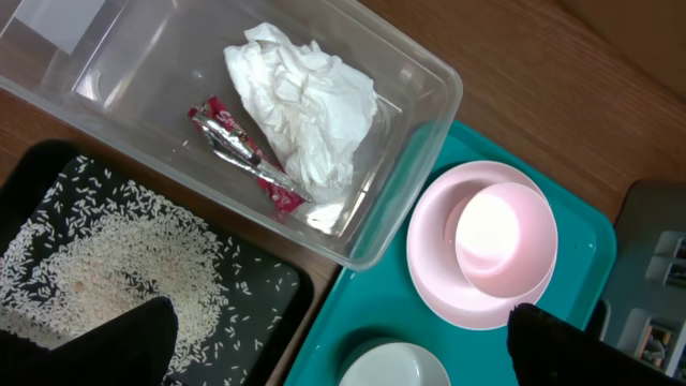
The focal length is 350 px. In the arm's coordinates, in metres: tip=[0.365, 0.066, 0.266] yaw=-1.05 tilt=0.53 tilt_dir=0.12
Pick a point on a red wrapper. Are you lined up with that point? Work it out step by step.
Red wrapper: pixel (286, 199)
Where the gripper would land: (292, 244)
Offset right in the picture ≈ 0.000 m
Offset up in the picture ≈ 0.034 m
Picture right, in the arm's axes = (cos(yaw), sin(yaw)) = (cos(-1.05), sin(-1.05)) = (0.498, -0.867)
Picture up, in the arm's axes = (-sin(yaw), cos(yaw)) = (0.867, 0.498)
Move = offset right * picture right + offset up * picture up = 0.000 * (0.498, -0.867) + 0.034 * (0.867, 0.498) = (0.029, 0.017) m
New position = tip + move = (0.365, 0.066) + (0.029, 0.017) = (0.394, 0.083) m
Length of the move = sqrt(0.029^2 + 0.017^2) = 0.034 m
Lined up (within 0.02 m)? 0.034 >= 0.02, so no
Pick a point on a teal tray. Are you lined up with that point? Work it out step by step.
Teal tray: pixel (375, 309)
Where the gripper would land: (292, 244)
Offset right in the picture ≈ 0.099 m
Offset up in the picture ≈ -0.083 m
Picture right, in the arm's axes = (cos(yaw), sin(yaw)) = (cos(-1.05), sin(-1.05)) = (0.498, -0.867)
Picture up, in the arm's axes = (-sin(yaw), cos(yaw)) = (0.867, 0.498)
Move = offset right * picture right + offset up * picture up = 0.099 * (0.498, -0.867) + (-0.083) * (0.867, 0.498) = (-0.023, -0.127) m
New position = tip + move = (0.365, 0.066) + (-0.023, -0.127) = (0.342, -0.061) m
Length of the move = sqrt((-0.023)^2 + (-0.127)^2) = 0.129 m
Lined up (within 0.02 m)? 0.129 >= 0.02, so no
